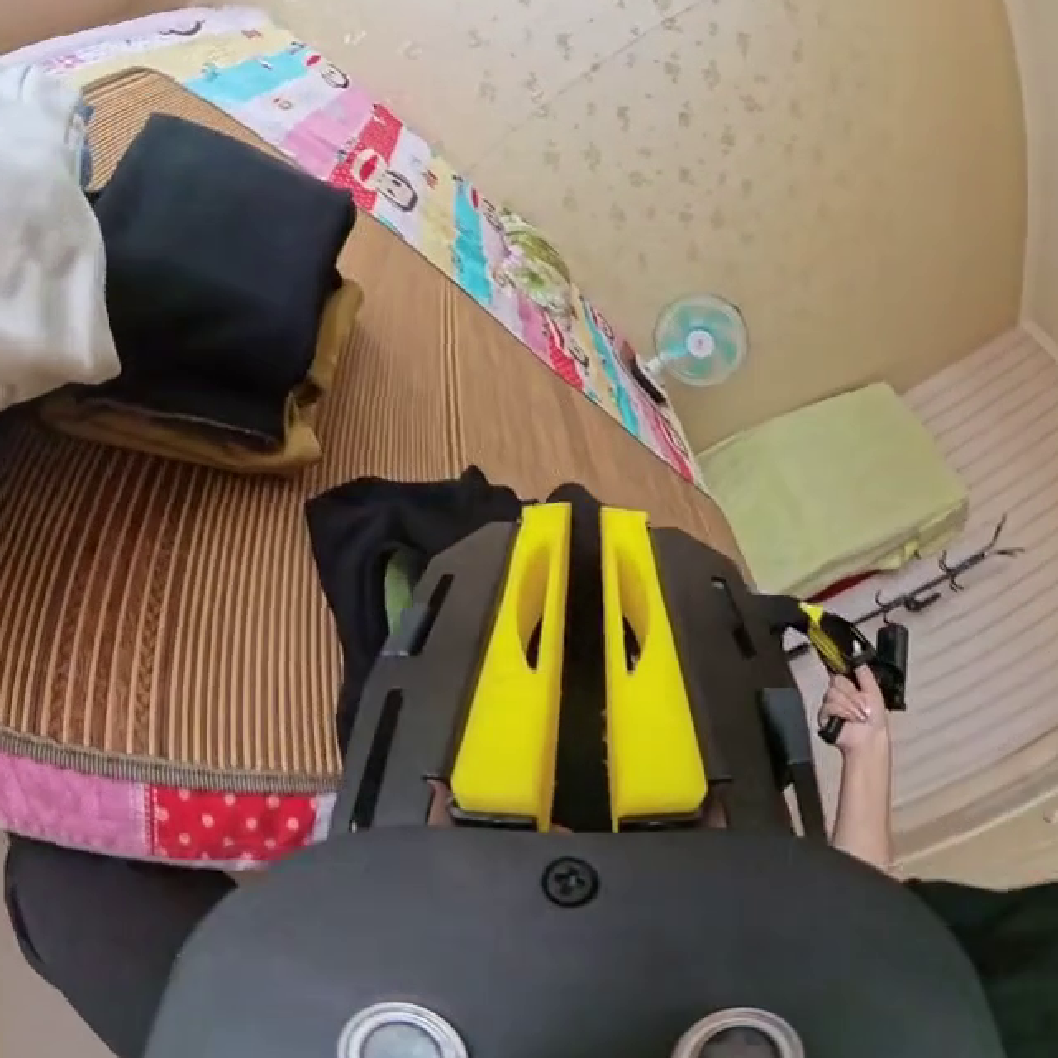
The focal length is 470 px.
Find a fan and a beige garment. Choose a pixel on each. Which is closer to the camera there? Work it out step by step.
Fan: at (698, 339), depth ≈ 172.3 cm
Beige garment: at (263, 462), depth ≈ 31.5 cm
Comparison: 31.5 < 172.3
Closer: beige garment
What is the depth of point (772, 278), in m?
1.82
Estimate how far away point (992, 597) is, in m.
2.01
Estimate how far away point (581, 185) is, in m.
1.38
